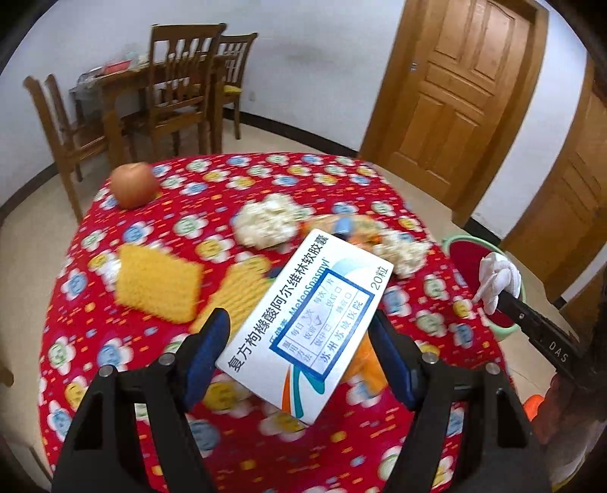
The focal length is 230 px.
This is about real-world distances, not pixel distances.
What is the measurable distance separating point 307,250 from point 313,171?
1.074 feet

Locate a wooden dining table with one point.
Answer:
(125, 79)

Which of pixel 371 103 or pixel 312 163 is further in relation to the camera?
pixel 371 103

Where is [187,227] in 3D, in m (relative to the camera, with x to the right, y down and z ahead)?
(-0.140, -0.029, 0.264)

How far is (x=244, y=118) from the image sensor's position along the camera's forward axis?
77.22 inches

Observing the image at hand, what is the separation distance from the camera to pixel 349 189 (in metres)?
0.386

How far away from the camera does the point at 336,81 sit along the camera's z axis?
137.3cm

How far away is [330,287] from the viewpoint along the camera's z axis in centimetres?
10.4

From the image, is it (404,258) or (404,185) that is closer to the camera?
(404,258)

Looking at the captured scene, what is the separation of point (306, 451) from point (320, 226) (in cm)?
23.7

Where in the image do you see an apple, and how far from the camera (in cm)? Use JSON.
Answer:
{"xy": [134, 185], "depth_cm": 24.9}

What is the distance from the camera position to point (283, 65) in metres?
1.463

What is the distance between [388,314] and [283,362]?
0.174 m

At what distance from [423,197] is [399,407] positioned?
5.967 ft

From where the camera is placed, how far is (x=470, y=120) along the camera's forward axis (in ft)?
3.797

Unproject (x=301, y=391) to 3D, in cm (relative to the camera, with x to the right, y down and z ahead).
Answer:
(0.0, 5.6, 8.1)

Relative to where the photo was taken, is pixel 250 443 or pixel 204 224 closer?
pixel 250 443

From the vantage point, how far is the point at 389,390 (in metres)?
0.172

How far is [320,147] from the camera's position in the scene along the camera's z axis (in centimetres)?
178.5
